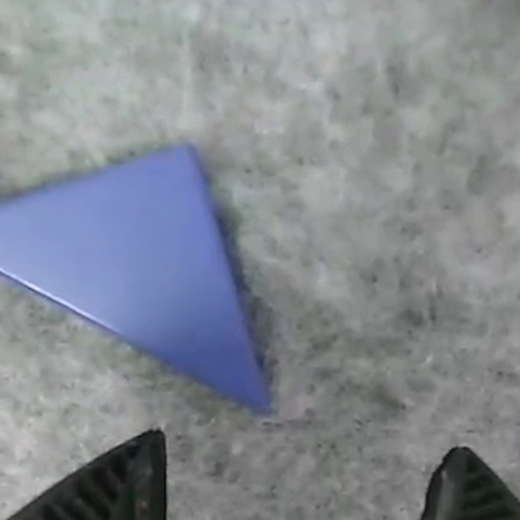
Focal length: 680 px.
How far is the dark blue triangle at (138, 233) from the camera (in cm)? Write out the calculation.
True size ~ 3.4 cm
Opposite edges: (92, 322), (185, 146)
Size in the image = sqrt((185 - 92)**2 + (322 - 146)**2) = 199 px
Depth = focal length * true size / size in the image = 680 * 3.4 / 199 = 11.6 cm
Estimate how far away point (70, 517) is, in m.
0.101
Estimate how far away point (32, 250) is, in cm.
11.8
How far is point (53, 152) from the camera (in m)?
0.122
